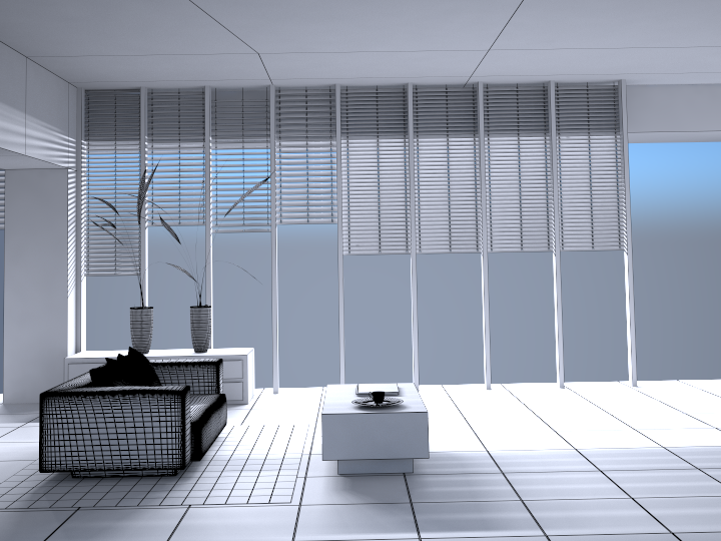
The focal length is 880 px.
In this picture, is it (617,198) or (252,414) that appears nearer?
(252,414)

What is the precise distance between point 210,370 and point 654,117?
5309 millimetres

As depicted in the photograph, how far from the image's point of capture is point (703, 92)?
9084mm

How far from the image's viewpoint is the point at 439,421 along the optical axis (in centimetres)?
723

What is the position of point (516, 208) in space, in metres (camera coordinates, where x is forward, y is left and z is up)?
(8.90, -1.57, 0.63)

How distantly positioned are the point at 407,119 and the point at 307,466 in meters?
4.22

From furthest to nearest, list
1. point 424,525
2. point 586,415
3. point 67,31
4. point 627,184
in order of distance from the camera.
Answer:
point 627,184, point 586,415, point 67,31, point 424,525

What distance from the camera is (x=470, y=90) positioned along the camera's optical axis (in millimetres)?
8847

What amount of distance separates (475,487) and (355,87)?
491 cm

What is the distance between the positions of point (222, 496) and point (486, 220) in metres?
4.53

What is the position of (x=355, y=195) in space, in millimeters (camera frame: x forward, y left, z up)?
(8874, 45, 756)

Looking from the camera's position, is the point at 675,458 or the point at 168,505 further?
the point at 675,458

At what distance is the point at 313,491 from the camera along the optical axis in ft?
17.0

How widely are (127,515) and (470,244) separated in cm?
495

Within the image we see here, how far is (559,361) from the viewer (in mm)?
8797

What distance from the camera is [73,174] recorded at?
28.2 ft

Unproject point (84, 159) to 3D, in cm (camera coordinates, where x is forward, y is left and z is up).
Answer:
(880, 277, 111)

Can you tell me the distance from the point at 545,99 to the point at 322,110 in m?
2.26

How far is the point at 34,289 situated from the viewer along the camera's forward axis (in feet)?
27.7

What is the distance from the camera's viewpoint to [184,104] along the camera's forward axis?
8.84 m

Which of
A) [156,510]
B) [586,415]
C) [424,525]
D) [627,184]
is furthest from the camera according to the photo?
[627,184]

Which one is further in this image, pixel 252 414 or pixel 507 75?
pixel 507 75

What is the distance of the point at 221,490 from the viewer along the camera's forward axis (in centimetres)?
524
